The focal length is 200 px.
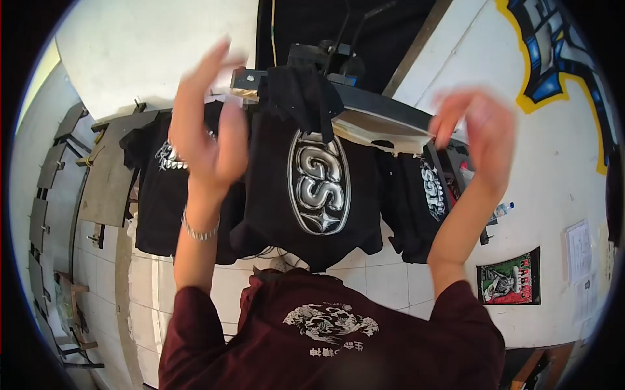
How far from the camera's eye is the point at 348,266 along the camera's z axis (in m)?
1.376

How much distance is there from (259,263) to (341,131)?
119.1cm

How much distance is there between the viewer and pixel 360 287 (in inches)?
52.40

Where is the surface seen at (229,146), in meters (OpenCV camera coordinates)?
(-0.062, -0.035, 0.132)

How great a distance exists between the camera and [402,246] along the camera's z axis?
0.728m

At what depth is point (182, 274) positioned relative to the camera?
0.251m

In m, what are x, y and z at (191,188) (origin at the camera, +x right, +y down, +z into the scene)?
(-0.144, -0.008, 0.199)

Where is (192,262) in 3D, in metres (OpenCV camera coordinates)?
(-0.185, 0.101, 0.247)

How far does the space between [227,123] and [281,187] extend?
440mm

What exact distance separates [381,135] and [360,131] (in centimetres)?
4.5

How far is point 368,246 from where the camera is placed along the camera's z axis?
0.662 metres

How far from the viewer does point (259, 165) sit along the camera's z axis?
1.867ft

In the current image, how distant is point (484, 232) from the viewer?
815 millimetres

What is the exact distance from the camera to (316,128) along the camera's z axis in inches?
9.94

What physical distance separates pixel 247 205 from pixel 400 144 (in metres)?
0.423

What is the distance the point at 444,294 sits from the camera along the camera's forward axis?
0.825ft
